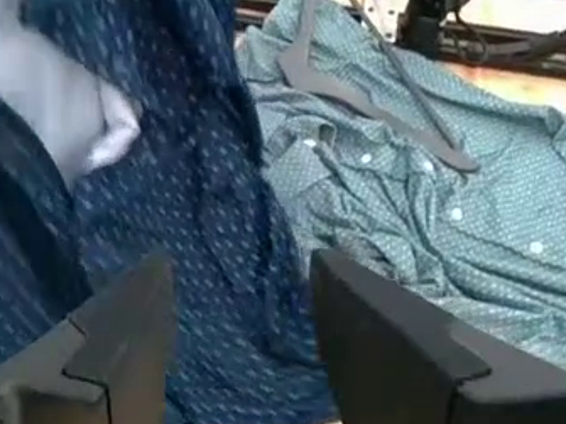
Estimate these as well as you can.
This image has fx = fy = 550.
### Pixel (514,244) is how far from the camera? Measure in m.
0.638 m

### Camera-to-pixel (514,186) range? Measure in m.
0.688 m

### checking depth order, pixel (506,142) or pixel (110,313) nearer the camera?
pixel (110,313)

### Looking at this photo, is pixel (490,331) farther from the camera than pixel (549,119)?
no

